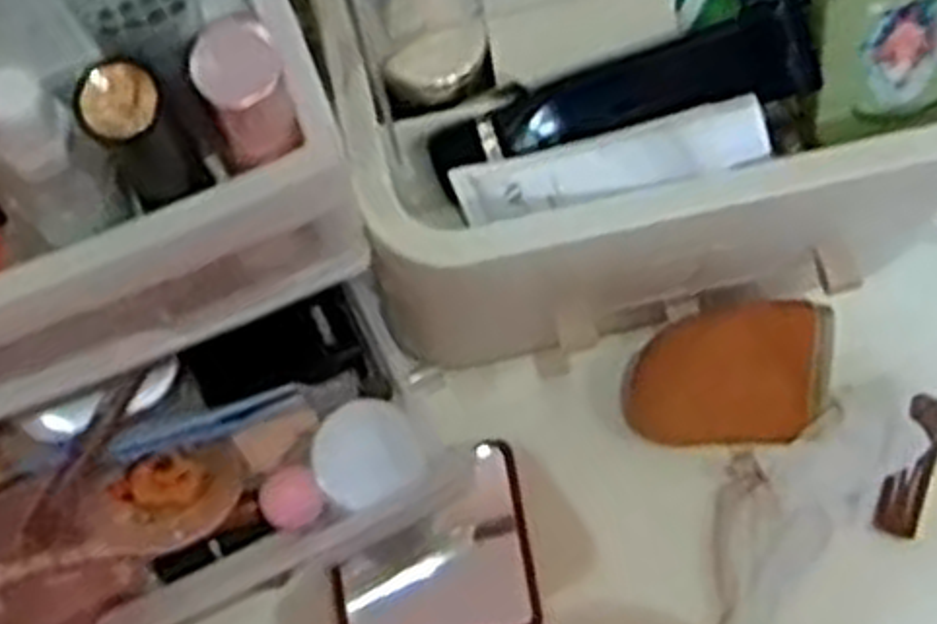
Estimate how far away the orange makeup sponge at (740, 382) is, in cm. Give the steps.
Edge pixels: (625, 373), (830, 373)
Real size ~ 9.2 cm
Apparent size = 830 - 625 = 205 px
Focal length ~ 1320 px
Depth = focal length * real size / apparent size = 1320 * 9.2 / 205 = 59.2 cm
